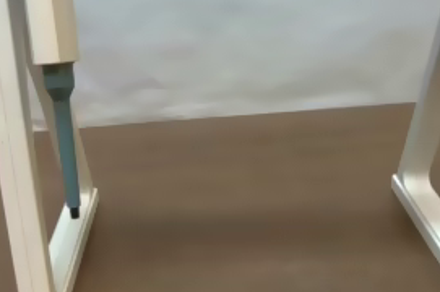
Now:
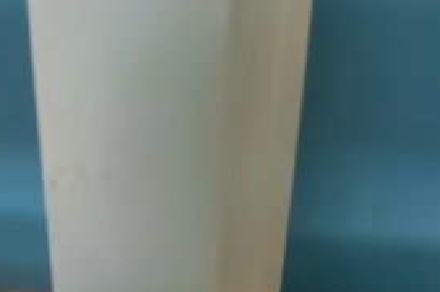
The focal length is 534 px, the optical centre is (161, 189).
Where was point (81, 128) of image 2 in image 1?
out of view
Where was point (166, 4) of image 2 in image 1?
out of view
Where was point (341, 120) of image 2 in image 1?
out of view
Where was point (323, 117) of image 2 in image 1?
out of view
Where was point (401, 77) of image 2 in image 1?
out of view
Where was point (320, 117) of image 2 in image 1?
out of view
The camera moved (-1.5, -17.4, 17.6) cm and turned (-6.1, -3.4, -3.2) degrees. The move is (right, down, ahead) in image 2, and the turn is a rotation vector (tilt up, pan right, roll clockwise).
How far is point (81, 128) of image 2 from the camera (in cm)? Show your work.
In image 1: out of view, so can't triangulate
Depth ≈ 5.3 cm
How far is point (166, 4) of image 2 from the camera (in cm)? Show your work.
In image 1: out of view, so can't triangulate
Depth ≈ 4.7 cm
